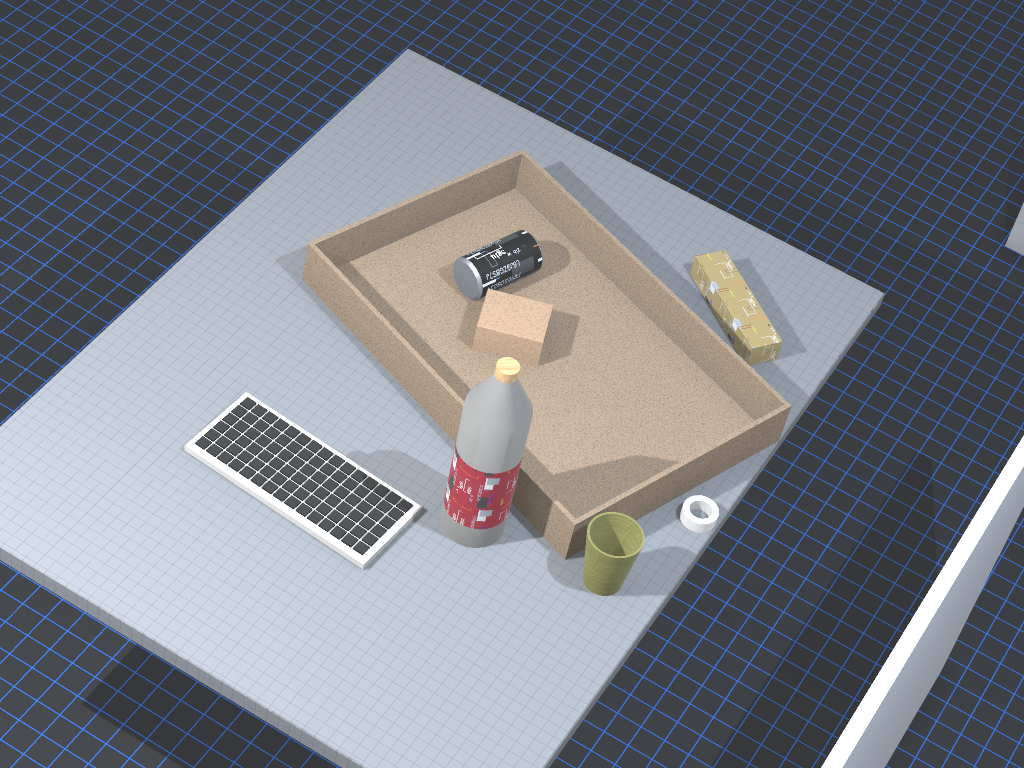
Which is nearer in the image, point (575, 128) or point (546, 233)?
point (546, 233)

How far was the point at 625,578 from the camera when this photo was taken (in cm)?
308.6

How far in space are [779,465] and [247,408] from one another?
138.2 centimetres

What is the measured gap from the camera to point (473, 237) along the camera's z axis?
3.508m

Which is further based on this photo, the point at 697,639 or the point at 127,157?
the point at 127,157

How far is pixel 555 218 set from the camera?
354.1 centimetres

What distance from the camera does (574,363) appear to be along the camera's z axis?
3.367 metres

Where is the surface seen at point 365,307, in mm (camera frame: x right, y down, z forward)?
(-204, -107, 3285)

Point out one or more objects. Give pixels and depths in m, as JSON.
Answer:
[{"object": "bottle", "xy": [487, 458], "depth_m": 2.984}]

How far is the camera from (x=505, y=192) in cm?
358.4

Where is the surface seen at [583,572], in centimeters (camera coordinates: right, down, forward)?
(9.4, 24.8, 309.9)

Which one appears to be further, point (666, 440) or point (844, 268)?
point (844, 268)

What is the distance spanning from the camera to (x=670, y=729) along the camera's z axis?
151.80 inches

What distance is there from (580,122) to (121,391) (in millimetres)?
1846

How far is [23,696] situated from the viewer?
12.156 ft

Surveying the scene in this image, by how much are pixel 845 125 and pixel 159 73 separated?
1.432 meters

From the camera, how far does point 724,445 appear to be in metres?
3.218

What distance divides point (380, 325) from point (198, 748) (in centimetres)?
83.5
